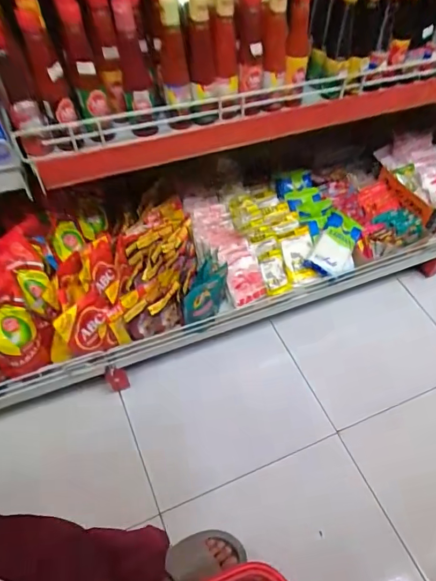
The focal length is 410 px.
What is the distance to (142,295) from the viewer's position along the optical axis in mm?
803

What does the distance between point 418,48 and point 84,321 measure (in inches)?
30.20

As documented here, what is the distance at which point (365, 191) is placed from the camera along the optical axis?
106.1 cm

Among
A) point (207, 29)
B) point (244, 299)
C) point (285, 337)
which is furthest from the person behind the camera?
point (285, 337)

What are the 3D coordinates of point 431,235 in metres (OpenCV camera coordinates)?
(0.514, -0.129, 0.966)

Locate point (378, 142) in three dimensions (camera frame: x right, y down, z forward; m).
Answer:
(0.435, -0.385, 1.130)

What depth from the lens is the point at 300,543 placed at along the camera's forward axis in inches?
28.40

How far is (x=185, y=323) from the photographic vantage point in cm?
81.8

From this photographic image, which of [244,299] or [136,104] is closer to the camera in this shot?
[136,104]

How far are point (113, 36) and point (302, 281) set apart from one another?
0.534m

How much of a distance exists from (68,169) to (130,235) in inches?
8.92

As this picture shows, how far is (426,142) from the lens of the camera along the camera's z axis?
45.64 inches

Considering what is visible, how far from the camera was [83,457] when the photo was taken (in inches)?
35.40

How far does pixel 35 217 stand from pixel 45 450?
19.10 inches

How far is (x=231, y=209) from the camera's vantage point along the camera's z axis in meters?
0.961

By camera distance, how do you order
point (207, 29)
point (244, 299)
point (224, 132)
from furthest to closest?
point (244, 299) → point (224, 132) → point (207, 29)

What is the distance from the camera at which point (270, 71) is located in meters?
0.721

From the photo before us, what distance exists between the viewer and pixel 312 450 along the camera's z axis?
79.0 cm

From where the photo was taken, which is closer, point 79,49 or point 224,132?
point 79,49

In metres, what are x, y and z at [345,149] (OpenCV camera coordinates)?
(0.348, -0.367, 1.139)

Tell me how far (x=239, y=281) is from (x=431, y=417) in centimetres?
51.7

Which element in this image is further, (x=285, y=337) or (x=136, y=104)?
(x=285, y=337)

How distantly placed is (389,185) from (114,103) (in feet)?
2.248
